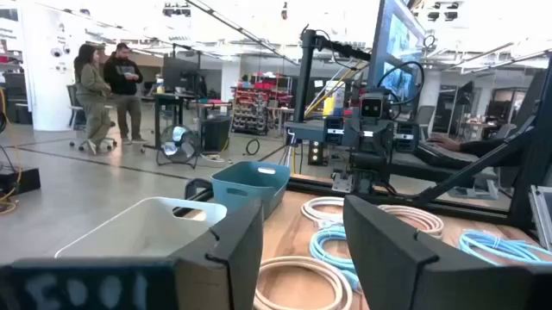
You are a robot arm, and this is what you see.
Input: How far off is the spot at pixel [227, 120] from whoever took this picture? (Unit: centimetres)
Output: 489.8 centimetres
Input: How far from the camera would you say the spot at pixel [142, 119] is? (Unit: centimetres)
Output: 505.6 centimetres
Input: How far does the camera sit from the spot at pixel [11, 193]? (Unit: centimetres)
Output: 264.1 centimetres
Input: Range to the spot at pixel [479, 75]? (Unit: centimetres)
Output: 487.5 centimetres
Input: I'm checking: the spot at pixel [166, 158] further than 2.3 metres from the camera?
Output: Yes
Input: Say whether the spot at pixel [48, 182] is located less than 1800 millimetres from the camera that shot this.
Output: No
